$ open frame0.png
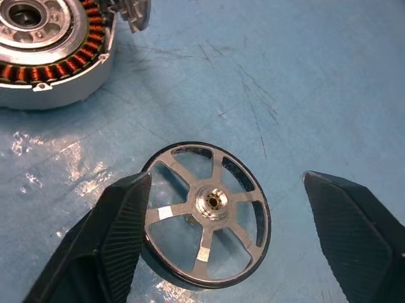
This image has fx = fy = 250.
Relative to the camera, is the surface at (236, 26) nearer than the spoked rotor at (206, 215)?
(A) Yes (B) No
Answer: B
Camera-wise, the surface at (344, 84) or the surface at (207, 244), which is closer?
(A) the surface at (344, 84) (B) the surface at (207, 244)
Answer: B
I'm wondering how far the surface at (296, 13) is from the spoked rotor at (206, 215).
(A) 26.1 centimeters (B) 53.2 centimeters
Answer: A
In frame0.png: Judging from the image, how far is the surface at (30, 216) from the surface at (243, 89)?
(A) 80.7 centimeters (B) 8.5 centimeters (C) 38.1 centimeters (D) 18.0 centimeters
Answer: D
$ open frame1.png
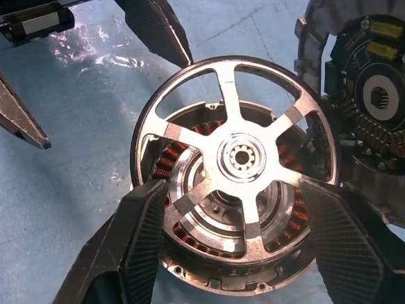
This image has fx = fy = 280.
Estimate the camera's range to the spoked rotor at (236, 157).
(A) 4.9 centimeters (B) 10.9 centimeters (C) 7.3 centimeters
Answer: B
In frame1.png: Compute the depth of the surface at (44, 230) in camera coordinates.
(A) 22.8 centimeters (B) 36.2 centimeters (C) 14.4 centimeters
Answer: C
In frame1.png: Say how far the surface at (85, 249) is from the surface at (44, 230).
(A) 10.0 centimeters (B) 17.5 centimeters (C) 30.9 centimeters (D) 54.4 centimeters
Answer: A
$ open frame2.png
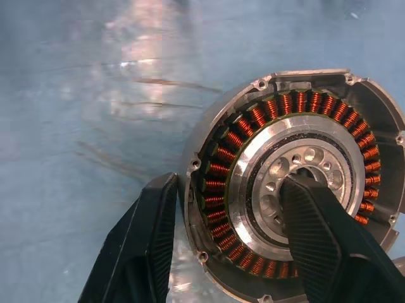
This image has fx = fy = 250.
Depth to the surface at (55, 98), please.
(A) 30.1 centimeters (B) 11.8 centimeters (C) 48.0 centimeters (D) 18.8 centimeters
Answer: B
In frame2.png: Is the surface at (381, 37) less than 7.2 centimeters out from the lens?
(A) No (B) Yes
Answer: A
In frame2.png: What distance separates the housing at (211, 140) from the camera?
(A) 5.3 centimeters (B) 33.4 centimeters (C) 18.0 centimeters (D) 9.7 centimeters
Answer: D
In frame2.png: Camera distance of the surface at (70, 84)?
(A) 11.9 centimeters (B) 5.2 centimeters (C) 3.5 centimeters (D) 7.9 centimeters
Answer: A
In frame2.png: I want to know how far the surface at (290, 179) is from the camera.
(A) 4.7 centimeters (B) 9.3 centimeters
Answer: B
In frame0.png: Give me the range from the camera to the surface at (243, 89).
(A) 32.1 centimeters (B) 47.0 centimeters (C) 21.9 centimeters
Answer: C
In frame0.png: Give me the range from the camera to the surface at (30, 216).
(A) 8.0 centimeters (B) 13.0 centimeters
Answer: B
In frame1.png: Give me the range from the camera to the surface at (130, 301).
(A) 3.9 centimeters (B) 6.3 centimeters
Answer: B
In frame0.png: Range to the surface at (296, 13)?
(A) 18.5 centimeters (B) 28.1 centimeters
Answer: B
